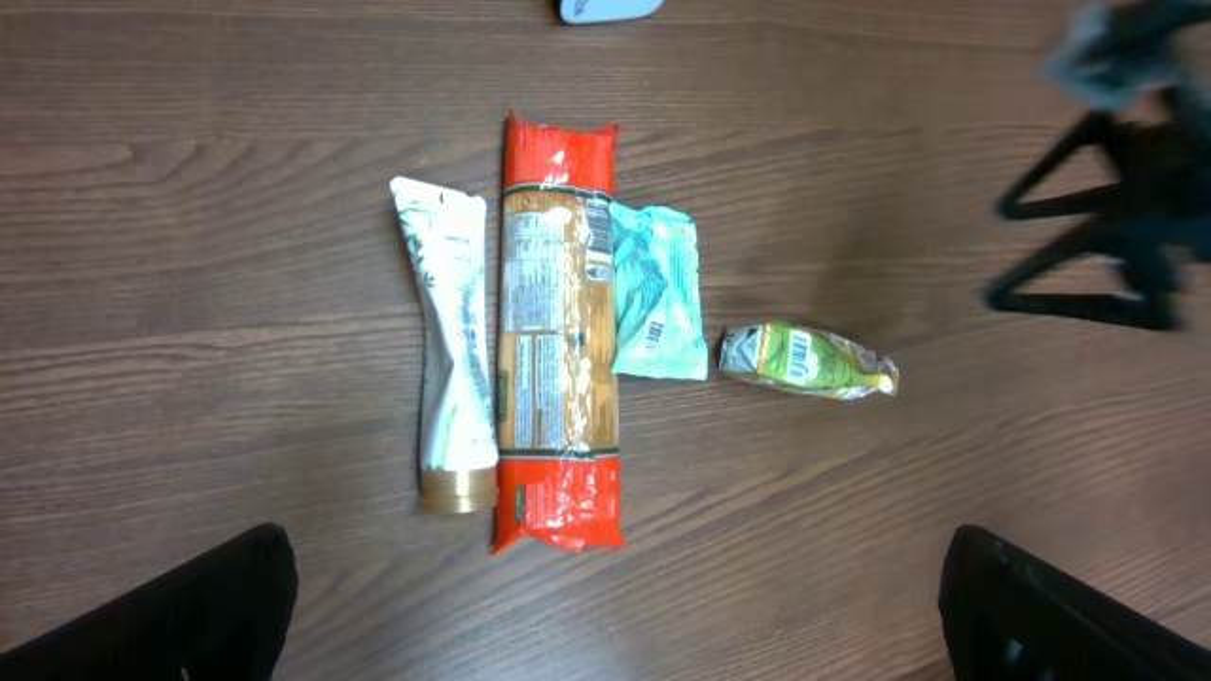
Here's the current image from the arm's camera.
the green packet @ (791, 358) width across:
4.8 cm
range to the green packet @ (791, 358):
44.4 cm
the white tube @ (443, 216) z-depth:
39.9 cm
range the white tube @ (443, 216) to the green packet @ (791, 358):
26.1 cm
